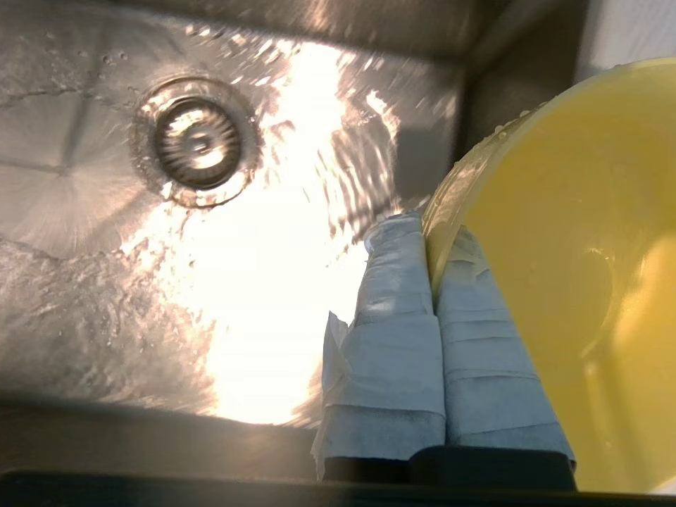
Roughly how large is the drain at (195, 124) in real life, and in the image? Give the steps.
True size ≈ 12.3 cm
Edges: (195, 78), (195, 205)
Size in pixels = 205 - 78 = 127 px
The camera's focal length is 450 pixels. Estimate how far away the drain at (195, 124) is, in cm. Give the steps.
Depth = focal length · true size / size in pixels = 450 · 12.3 / 127 = 43.6 cm
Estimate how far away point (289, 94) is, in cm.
44.4
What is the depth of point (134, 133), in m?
0.434
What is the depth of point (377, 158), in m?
0.456
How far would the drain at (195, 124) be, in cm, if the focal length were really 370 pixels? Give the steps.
Depth = focal length · true size / size in pixels = 370 · 12.3 / 127 = 35.8 cm
